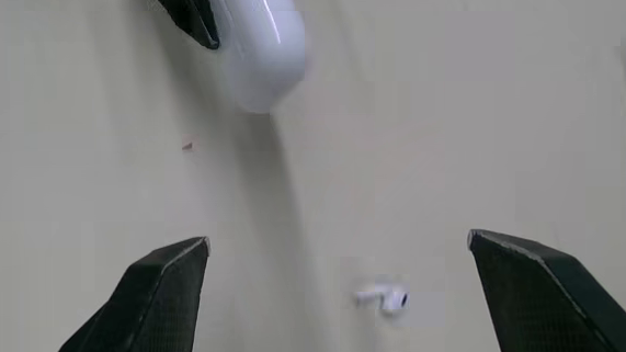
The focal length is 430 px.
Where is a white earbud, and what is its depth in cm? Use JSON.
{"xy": [390, 292], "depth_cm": 24.7}
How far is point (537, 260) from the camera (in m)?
0.075
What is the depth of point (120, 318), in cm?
6.6
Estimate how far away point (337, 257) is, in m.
0.244
